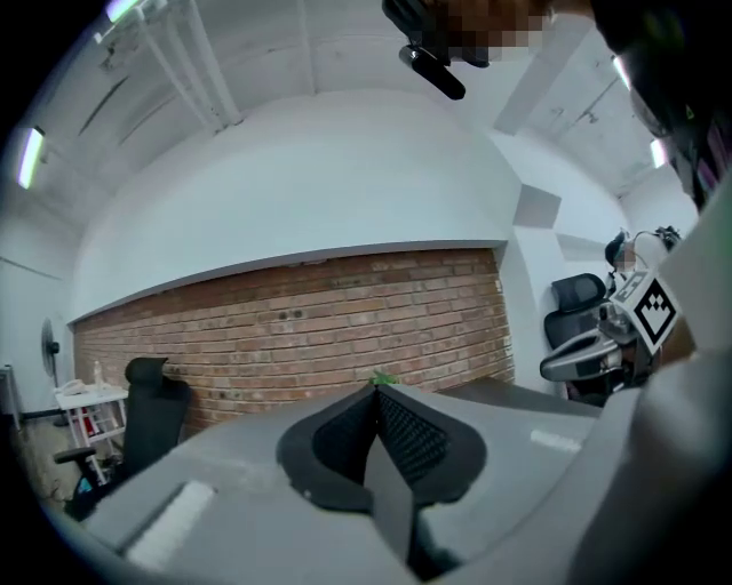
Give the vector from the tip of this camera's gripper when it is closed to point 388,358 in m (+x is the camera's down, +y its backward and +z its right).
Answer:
(0.216, -0.606, 0.073)

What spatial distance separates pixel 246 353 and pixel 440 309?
36.28 inches

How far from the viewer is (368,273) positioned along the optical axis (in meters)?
0.781

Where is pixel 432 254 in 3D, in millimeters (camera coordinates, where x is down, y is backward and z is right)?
(-208, -821, 317)

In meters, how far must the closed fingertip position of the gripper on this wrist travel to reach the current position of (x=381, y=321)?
0.639

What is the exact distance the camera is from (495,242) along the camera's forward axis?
746mm

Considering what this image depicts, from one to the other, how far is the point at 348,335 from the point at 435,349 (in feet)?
1.296

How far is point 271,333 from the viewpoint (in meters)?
0.698

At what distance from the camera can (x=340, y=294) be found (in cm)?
75.5

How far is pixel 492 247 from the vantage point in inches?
31.37

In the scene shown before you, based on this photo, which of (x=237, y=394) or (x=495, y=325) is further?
(x=495, y=325)

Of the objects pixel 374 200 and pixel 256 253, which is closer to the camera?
pixel 256 253

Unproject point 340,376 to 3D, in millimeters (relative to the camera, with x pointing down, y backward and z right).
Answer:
(343, -686, -123)

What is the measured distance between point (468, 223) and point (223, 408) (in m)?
1.485

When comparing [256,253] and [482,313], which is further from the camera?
[482,313]

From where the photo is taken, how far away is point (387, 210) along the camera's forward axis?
69.6 cm

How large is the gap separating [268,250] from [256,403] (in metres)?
0.681

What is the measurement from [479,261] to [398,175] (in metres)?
0.616

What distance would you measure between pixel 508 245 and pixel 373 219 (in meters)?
0.699

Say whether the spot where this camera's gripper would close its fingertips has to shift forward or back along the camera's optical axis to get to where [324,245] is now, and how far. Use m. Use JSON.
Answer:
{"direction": "forward", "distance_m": 0.537}

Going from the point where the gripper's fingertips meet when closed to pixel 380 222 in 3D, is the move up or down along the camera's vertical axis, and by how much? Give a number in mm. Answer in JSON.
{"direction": "up", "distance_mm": 360}

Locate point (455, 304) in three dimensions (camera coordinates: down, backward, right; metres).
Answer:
(0.043, -0.782, 0.417)

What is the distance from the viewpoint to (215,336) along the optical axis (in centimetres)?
66.5

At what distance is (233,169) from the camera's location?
0.702 m

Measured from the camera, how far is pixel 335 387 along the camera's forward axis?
674mm
